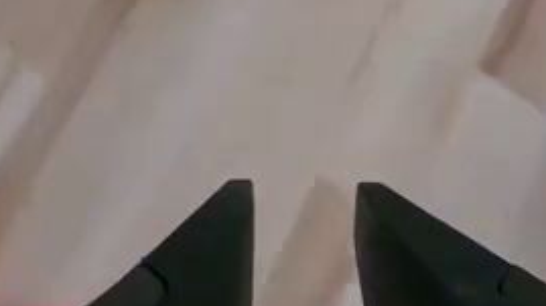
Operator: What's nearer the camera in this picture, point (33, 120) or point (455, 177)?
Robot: Point (33, 120).
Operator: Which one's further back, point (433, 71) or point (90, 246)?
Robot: Point (433, 71).
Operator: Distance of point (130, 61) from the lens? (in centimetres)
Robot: 21.2 cm.
